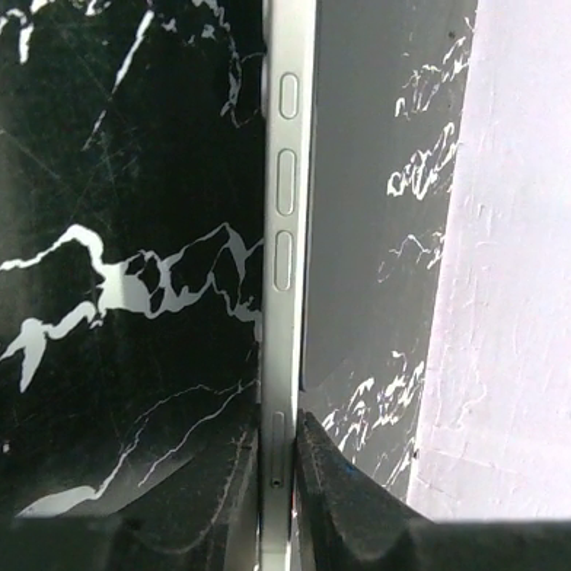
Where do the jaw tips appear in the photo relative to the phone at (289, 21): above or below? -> Below.
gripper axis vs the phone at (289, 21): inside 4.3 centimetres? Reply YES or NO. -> NO.
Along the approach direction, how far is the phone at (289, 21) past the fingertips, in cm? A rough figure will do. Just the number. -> 2
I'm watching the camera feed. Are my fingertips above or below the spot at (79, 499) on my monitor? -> Above.
